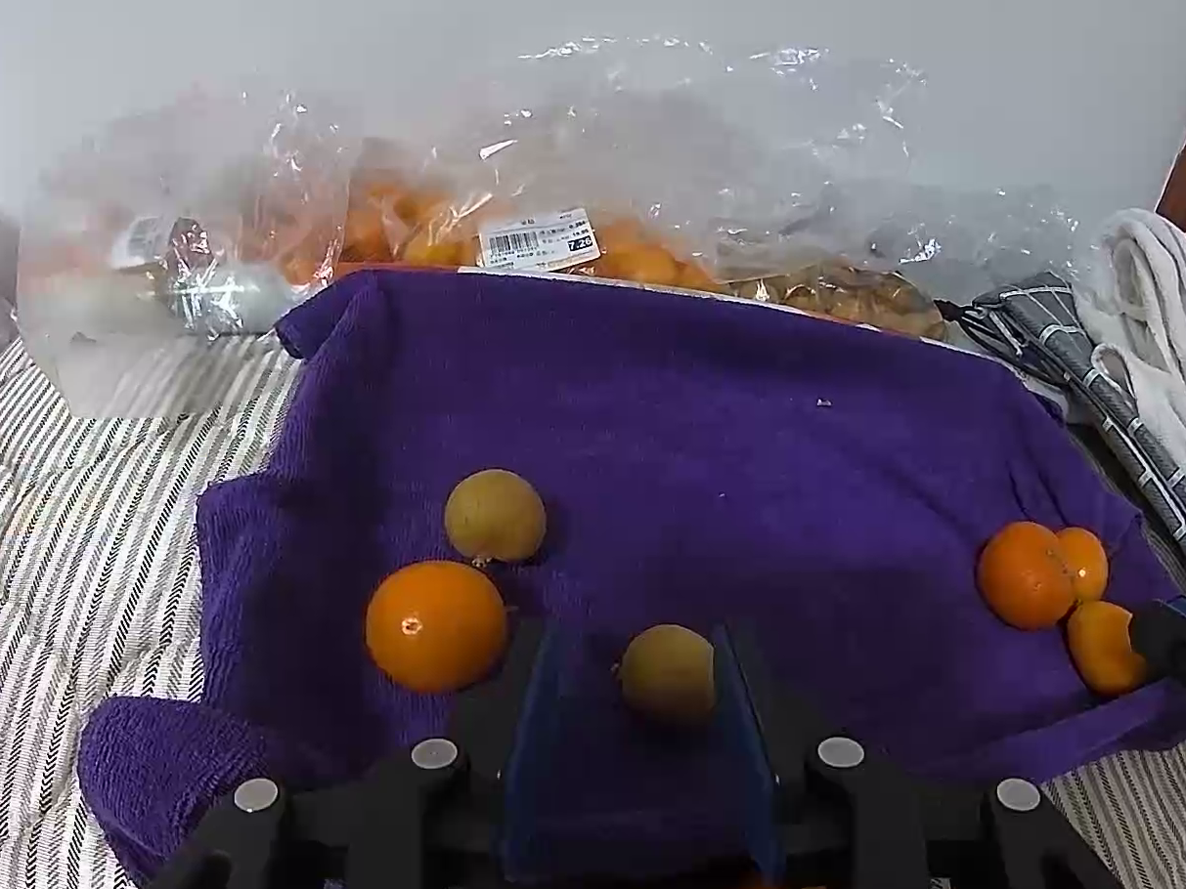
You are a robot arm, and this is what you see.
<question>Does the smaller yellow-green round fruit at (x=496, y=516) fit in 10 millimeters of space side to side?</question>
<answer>nope</answer>
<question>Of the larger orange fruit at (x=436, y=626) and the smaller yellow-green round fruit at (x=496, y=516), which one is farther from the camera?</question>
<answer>the smaller yellow-green round fruit</answer>
